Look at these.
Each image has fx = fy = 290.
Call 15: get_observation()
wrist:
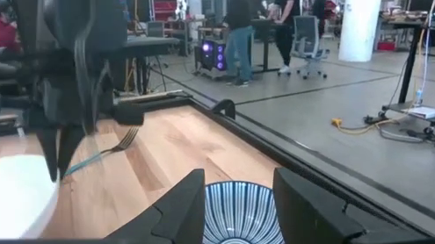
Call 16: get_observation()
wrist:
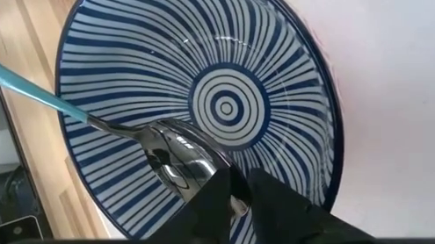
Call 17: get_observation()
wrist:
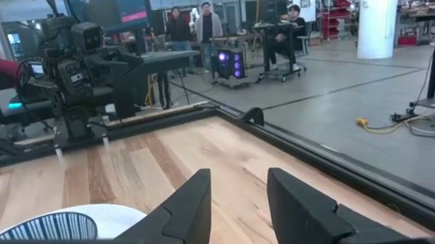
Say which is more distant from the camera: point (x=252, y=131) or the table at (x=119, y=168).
point (x=252, y=131)
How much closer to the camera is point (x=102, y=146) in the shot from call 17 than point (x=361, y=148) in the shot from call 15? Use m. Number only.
1.85
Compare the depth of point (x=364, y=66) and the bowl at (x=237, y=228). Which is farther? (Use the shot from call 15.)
point (x=364, y=66)
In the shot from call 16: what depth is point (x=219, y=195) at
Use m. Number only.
0.08
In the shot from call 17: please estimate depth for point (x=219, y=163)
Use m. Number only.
0.53
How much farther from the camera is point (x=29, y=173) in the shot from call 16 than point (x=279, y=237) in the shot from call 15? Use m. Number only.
0.07
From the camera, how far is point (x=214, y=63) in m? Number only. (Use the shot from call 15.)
4.92
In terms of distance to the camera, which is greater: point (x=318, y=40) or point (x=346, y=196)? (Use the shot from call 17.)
point (x=318, y=40)
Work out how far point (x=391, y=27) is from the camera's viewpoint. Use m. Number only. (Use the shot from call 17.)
5.08
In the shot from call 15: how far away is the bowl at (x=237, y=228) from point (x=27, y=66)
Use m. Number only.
0.28
